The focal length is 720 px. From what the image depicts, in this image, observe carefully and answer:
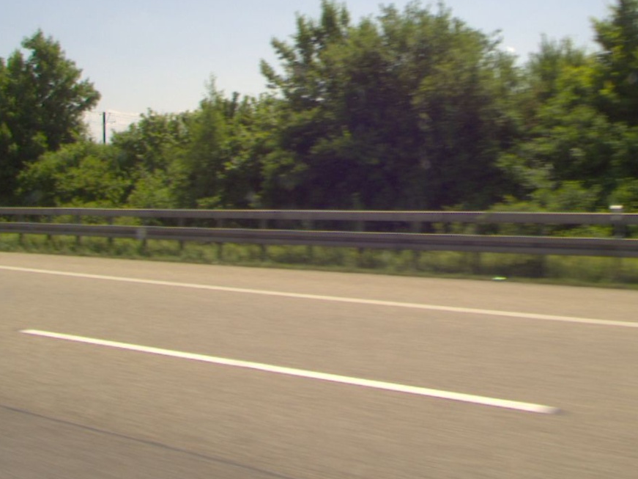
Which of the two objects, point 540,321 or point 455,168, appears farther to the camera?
point 455,168

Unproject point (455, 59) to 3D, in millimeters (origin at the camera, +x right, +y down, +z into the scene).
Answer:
(3302, -4141, 16866)

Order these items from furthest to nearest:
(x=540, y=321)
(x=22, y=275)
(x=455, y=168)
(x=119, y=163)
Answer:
(x=119, y=163) > (x=455, y=168) > (x=22, y=275) > (x=540, y=321)

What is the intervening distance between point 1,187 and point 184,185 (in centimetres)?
1000

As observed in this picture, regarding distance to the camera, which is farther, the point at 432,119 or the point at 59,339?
the point at 432,119

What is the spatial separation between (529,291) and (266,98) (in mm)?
16089

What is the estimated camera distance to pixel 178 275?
14663 mm

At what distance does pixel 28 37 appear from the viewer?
30169 mm

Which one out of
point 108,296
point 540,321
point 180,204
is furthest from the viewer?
point 180,204

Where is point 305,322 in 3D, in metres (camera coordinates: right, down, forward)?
(-0.15, 0.97, 8.97)

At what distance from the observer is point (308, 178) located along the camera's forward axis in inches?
737

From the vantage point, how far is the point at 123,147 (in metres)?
27.8

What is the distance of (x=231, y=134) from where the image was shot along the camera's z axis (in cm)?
2266

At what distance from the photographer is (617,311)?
9.56m

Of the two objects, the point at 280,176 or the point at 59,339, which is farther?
the point at 280,176

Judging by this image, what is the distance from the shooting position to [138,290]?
12.2 m

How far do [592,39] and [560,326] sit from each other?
1244cm

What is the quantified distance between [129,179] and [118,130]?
332cm

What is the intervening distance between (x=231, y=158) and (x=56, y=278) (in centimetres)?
886

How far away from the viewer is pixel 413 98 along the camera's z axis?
63.1ft

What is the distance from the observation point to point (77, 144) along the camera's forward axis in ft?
98.5

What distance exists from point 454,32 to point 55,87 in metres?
18.8

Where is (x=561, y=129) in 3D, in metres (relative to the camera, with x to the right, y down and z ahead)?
(6.01, -2.61, 17.36)
